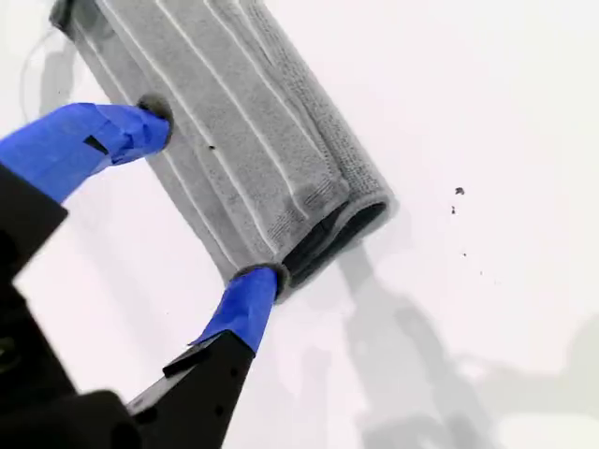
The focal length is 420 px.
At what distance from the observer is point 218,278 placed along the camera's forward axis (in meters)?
0.281

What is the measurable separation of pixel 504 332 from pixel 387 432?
8.0 cm

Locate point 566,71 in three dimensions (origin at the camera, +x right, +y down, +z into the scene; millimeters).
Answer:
(102, -59, 165)

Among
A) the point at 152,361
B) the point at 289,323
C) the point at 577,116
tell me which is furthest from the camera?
the point at 152,361

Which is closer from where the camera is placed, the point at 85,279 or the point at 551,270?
the point at 551,270

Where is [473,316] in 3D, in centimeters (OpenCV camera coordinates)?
(7.6, 4.1, 18.9)

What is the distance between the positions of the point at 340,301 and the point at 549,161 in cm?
11.8

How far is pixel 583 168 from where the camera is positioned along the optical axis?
163 millimetres

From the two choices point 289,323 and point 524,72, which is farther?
point 289,323

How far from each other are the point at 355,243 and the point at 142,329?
0.200 meters

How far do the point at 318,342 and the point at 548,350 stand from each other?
0.368 feet

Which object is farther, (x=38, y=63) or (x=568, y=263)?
(x=38, y=63)

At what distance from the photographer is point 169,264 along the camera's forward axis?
310 mm

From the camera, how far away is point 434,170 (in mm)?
196

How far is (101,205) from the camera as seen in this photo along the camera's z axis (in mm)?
359

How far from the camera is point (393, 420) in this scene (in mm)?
212

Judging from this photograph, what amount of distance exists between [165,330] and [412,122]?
0.230m

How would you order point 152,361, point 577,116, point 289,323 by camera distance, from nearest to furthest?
point 577,116 < point 289,323 < point 152,361

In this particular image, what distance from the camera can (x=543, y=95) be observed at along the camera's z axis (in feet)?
0.558

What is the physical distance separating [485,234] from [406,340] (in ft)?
0.208

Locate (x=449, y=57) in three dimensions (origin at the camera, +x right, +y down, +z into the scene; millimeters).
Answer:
(66, -74, 190)

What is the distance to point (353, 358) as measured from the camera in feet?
0.736

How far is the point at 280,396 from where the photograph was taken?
254 millimetres
